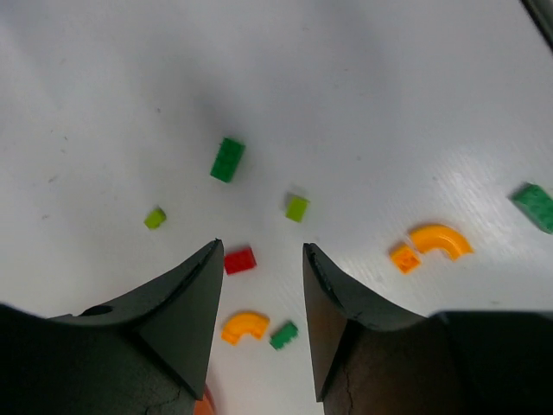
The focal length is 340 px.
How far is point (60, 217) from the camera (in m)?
0.30
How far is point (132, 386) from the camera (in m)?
0.06
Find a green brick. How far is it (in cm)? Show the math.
Location: (231, 150)
Edges: (219, 179), (235, 140)
Apparent span = sqrt((235 - 219)^2 + (179 - 140)^2) = 42 px
Physical span: about 3.2 cm
Distance = focal length * physical span / apparent span = 340 * 3.2 / 42 = 25.9 cm
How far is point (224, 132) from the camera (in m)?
0.26
